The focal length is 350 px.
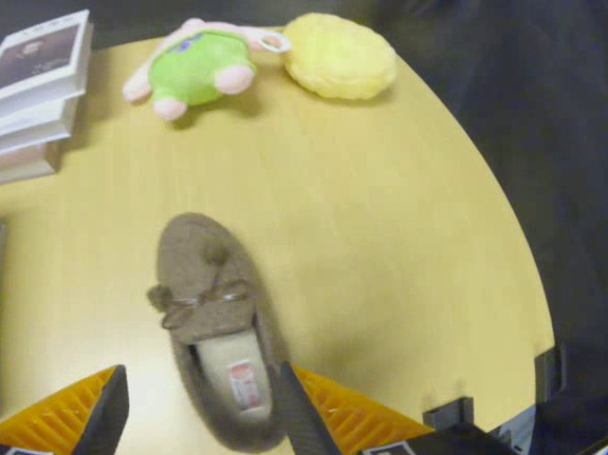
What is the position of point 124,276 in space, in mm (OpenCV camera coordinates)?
(-177, 56, 309)

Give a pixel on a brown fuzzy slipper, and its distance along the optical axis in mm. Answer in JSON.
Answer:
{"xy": [213, 323], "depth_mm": 226}

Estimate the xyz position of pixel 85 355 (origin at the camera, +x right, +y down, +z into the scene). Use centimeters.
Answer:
(-19.8, 14.1, 25.7)

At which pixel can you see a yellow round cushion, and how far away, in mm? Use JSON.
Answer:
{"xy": [339, 56], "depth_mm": 427}

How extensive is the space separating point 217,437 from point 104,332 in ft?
0.54

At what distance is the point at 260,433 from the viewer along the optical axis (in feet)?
0.67

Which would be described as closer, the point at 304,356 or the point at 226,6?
the point at 304,356

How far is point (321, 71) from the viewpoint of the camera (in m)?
0.44

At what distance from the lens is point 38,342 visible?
251mm

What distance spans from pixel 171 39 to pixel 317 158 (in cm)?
27.1

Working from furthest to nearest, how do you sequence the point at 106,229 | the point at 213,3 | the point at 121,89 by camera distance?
the point at 213,3
the point at 121,89
the point at 106,229

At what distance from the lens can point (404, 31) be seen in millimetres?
761

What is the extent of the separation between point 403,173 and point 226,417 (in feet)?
1.22

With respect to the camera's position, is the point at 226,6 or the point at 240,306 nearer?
the point at 240,306

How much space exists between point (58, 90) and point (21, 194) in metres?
0.17

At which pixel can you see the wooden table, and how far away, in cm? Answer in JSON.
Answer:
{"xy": [367, 250], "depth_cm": 36.9}

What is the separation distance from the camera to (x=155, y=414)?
0.800 feet

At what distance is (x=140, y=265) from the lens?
12.57 inches

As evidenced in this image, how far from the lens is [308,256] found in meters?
0.35

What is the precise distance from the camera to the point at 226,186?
1.269 feet
